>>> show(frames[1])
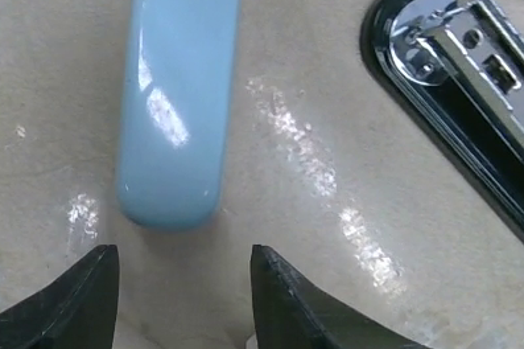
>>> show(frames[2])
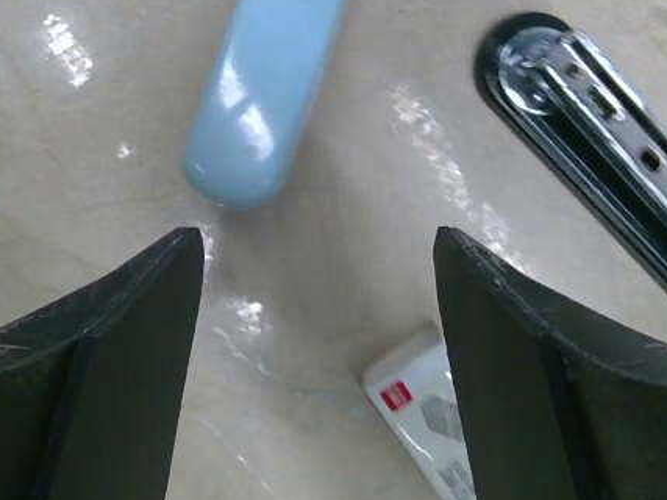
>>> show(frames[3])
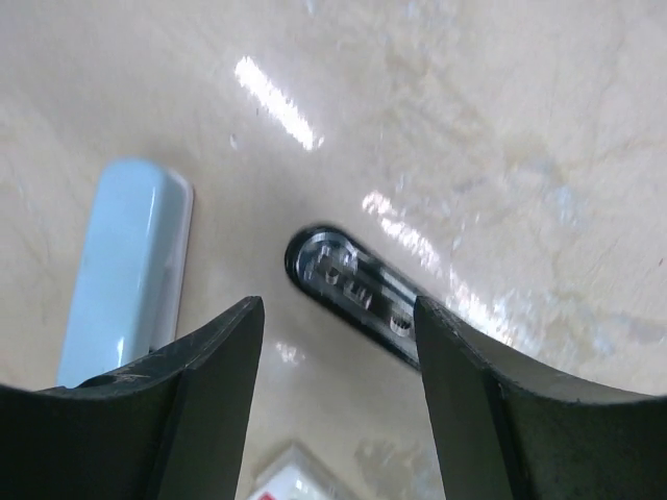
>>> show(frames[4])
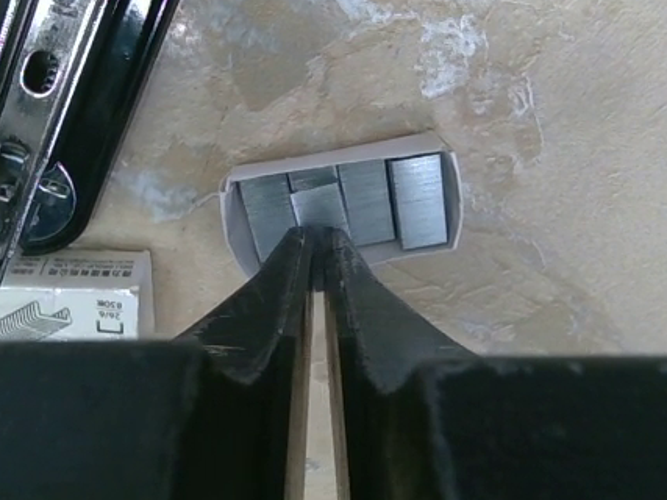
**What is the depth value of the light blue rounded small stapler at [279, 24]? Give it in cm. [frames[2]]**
16.5 cm.

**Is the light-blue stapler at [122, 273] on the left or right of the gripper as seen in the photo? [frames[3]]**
Left.

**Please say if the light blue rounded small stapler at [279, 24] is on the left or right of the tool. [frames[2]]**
Left.

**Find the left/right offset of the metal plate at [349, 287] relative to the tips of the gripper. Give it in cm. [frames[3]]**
0.5 cm right.

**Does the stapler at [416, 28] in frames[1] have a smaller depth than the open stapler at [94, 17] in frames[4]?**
No.

